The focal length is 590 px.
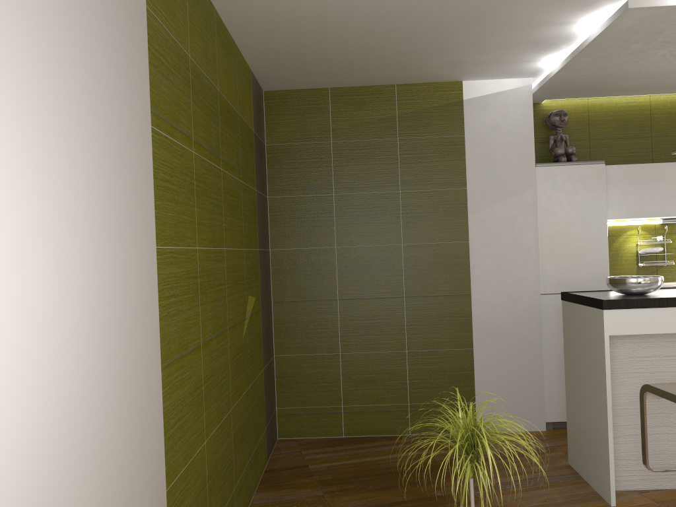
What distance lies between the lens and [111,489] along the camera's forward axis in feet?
5.19

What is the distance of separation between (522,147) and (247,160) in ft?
7.10

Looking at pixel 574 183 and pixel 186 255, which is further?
pixel 574 183

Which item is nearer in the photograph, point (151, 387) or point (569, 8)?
point (151, 387)

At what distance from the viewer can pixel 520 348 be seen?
15.0 ft

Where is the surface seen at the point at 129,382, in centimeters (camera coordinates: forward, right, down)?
(173, -62, 38)

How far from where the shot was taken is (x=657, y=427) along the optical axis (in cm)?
341

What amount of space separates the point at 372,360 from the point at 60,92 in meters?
3.56

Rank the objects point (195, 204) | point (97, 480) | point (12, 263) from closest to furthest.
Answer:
1. point (12, 263)
2. point (97, 480)
3. point (195, 204)

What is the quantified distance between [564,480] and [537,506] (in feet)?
1.43

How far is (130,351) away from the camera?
1.75 metres

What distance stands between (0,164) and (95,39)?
0.61 metres

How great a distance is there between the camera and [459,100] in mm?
4571

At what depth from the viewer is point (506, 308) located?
4.56 metres

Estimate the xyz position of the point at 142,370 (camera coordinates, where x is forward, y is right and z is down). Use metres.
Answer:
(1.83, -0.61, 0.37)

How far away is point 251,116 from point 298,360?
1901 mm

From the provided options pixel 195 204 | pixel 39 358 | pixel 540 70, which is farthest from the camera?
pixel 540 70

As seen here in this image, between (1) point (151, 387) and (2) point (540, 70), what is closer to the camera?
(1) point (151, 387)

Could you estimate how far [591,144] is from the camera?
500 cm

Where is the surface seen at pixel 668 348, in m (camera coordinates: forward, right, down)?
(3.40, 1.92, 0.55)

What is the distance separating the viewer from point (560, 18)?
11.1 feet

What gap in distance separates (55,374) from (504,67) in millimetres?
3851

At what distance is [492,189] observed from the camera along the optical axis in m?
4.57
